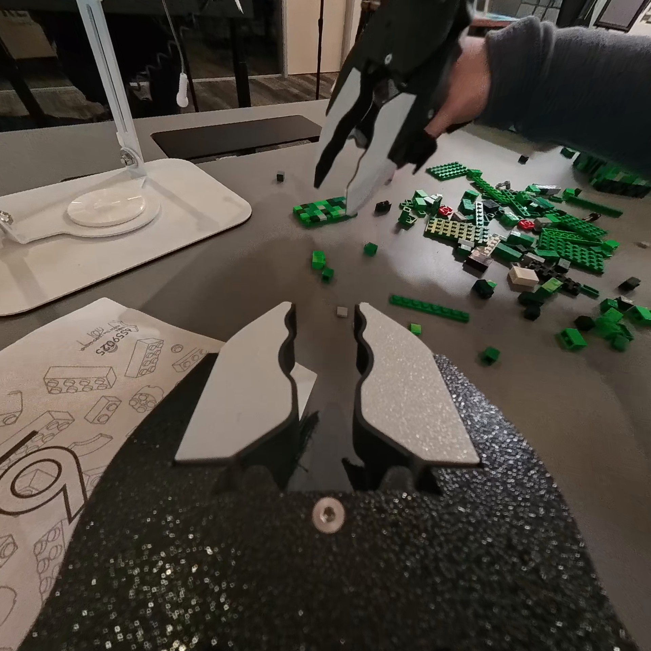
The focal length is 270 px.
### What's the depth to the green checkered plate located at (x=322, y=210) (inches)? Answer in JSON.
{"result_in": 11.5}

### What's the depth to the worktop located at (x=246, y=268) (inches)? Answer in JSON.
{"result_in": 9.4}

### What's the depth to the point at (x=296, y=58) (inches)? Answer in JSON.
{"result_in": 133.0}

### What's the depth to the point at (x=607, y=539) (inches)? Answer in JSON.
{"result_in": 5.5}

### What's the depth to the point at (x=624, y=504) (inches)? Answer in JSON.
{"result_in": 5.9}

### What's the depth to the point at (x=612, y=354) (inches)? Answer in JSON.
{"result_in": 8.4}

